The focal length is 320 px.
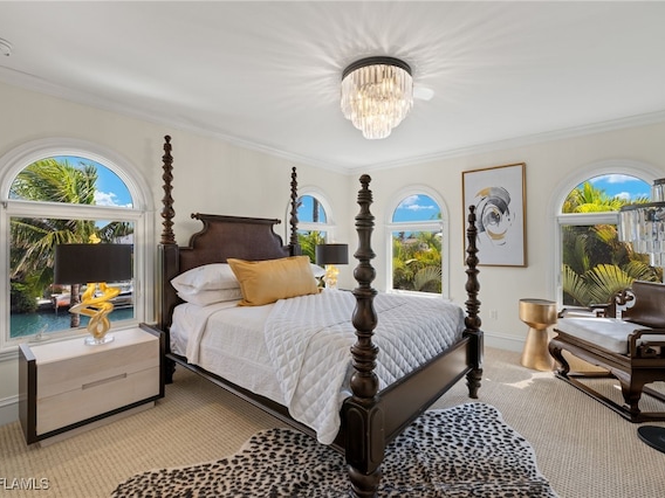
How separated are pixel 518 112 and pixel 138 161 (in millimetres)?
3681

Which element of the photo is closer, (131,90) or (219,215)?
(131,90)

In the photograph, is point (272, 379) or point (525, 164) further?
point (525, 164)

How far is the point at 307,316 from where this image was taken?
2339mm

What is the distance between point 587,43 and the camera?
6.61 ft

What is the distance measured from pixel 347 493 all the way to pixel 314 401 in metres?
0.51

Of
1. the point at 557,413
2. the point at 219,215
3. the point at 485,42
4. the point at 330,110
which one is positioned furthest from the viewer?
the point at 219,215

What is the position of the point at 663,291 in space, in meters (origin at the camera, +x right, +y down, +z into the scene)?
(2.79, 0.36, 2.63)

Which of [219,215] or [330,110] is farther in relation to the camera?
[219,215]

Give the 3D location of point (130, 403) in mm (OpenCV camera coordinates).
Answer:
(-1524, 1175, 2504)

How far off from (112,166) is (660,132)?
522 centimetres

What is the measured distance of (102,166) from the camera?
3014 mm

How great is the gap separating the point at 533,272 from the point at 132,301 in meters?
4.34

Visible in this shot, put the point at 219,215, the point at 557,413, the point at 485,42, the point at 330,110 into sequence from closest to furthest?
the point at 485,42, the point at 557,413, the point at 330,110, the point at 219,215

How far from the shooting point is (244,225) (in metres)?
3.80

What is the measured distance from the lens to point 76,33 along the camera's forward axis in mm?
2019

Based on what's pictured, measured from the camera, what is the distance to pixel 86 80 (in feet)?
8.49

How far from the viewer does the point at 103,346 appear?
2.42m

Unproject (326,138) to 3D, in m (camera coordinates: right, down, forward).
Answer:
(-0.07, -1.32, 3.88)

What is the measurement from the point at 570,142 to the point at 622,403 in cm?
266

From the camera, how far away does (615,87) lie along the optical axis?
2.56 metres

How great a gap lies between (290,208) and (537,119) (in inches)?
121

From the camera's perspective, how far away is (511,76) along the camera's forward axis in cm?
241
